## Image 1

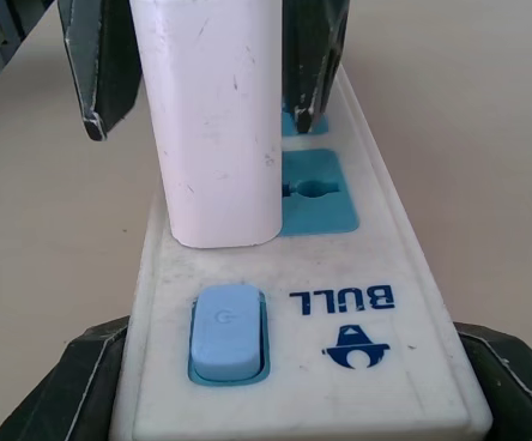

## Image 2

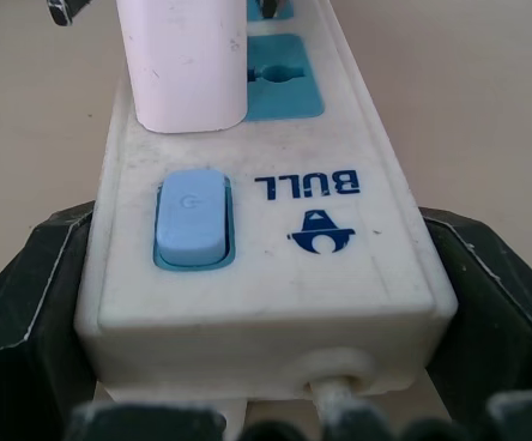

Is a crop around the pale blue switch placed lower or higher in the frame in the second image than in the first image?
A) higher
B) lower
A
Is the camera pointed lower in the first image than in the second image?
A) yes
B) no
B
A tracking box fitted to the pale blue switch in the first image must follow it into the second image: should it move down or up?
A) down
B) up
B
